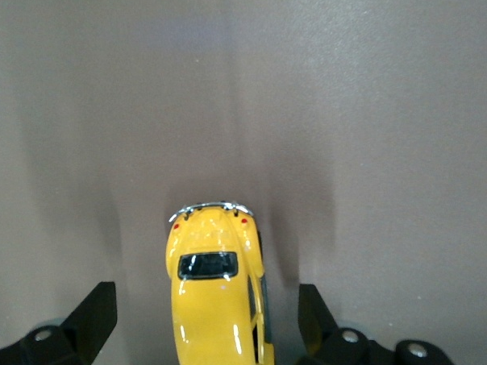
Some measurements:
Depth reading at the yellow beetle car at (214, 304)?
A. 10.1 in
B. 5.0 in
B

